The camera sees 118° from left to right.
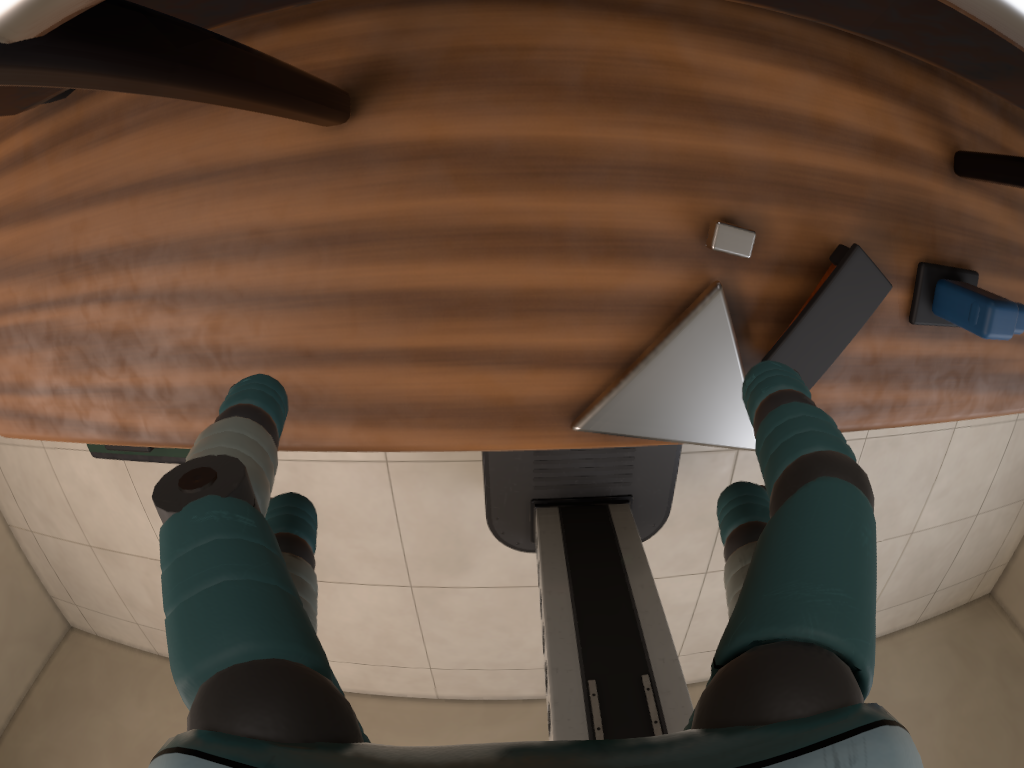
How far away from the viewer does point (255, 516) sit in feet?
0.219

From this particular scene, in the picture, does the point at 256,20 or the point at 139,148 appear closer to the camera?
the point at 256,20

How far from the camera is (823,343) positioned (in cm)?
34.1

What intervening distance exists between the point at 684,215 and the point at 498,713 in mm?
2082

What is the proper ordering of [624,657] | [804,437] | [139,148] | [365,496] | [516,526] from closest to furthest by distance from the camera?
1. [804,437]
2. [139,148]
3. [624,657]
4. [516,526]
5. [365,496]

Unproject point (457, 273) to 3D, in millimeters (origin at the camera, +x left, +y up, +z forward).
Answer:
(39, 79, 347)

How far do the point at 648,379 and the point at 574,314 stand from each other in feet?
0.245

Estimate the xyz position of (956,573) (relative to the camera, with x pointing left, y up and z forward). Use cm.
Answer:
(-228.8, -97.5, 168.9)

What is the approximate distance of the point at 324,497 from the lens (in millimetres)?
1376

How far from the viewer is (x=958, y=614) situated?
178.1 cm

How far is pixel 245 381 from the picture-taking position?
0.111 meters

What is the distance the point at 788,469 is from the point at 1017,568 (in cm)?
344.5

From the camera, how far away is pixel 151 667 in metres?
1.743

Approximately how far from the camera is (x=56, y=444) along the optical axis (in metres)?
1.315

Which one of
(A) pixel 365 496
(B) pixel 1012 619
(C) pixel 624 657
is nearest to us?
(C) pixel 624 657

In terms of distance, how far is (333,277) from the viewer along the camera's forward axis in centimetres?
34.6

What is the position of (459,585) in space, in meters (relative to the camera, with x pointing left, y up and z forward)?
(0.171, -0.657, 1.520)

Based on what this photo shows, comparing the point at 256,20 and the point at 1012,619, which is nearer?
the point at 256,20

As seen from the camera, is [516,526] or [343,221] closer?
[343,221]

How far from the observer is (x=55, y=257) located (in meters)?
0.323

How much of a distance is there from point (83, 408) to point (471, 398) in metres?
0.424

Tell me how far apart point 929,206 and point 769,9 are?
0.771 ft

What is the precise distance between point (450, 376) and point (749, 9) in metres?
0.369
